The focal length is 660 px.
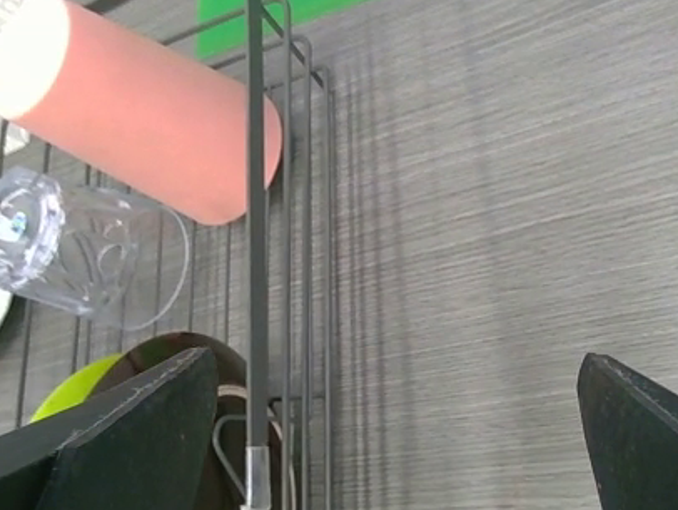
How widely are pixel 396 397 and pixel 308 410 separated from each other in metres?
0.050

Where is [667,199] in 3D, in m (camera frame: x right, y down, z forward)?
(0.149, -0.025, 0.285)

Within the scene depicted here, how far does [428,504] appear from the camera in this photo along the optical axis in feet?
1.018

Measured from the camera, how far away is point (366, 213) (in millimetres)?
375

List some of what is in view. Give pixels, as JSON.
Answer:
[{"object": "clear glass tumbler", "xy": [79, 246]}]

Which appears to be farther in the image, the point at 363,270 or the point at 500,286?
the point at 363,270

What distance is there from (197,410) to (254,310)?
0.114m

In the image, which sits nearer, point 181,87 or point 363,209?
point 181,87

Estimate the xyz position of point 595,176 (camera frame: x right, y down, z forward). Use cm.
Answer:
(12.4, -3.8, 30.7)

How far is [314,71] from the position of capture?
1.306ft

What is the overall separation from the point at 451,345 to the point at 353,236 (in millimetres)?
89

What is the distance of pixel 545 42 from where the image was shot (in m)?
0.341

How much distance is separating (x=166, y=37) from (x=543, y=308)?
1.197 feet

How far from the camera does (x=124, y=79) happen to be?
31.8cm

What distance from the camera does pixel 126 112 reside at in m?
0.326

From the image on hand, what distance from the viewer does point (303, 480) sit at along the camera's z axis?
0.343 m

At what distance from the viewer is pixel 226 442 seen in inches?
10.79

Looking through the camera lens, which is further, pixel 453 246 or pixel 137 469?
pixel 453 246
